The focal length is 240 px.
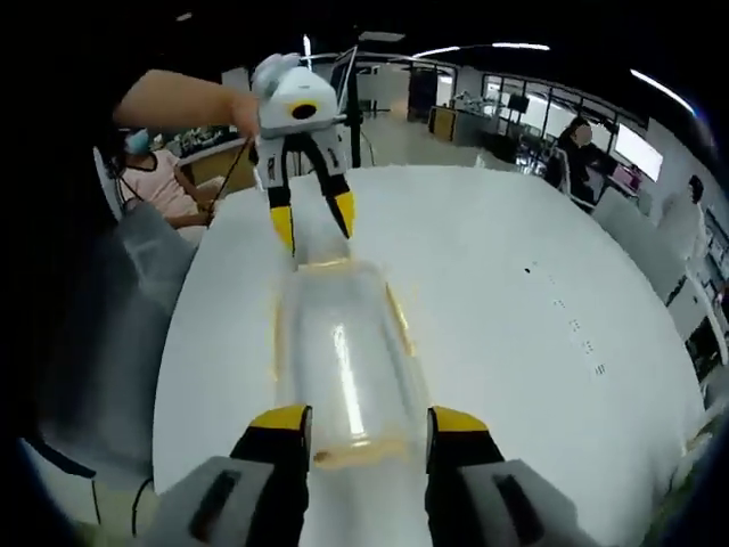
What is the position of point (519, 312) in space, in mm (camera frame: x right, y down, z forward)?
(217, 28, 290)

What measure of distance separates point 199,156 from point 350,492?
2.035m

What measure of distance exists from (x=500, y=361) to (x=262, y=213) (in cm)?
51.6

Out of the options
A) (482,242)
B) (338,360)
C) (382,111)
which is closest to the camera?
(338,360)

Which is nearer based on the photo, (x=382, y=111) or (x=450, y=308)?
(x=450, y=308)

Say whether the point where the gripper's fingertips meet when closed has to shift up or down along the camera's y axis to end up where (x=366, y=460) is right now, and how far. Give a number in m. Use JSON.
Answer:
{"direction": "down", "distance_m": 0.097}

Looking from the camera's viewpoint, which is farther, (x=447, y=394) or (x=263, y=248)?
(x=263, y=248)

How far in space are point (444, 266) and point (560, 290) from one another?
22.5cm

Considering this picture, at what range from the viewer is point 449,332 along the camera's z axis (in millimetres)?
273

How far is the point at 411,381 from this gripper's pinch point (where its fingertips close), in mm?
118

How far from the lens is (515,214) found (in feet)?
1.588

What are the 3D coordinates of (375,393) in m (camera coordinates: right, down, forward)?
(0.009, 0.101, 0.226)

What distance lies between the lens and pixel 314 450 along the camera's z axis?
18.5 cm

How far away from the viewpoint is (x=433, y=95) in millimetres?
4230

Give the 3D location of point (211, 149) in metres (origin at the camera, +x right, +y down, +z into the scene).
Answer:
(-1.133, -1.045, 1.249)

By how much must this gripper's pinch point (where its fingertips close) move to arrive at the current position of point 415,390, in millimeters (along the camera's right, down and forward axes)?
(38, 44, 100)

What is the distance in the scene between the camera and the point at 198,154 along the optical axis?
1.241m

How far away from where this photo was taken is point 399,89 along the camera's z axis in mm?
4433

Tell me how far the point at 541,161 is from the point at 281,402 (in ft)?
17.824

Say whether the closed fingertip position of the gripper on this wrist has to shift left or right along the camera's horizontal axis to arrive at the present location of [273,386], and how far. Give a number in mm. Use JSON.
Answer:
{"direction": "left", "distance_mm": 110}

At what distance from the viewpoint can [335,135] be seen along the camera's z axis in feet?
0.733

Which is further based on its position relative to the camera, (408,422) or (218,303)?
(218,303)

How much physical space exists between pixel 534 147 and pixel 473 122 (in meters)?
1.392

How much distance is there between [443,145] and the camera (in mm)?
3752

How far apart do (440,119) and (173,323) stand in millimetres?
5510

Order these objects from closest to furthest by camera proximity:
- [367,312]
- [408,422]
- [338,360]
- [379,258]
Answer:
[408,422], [338,360], [367,312], [379,258]

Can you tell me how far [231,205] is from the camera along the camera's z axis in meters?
0.517
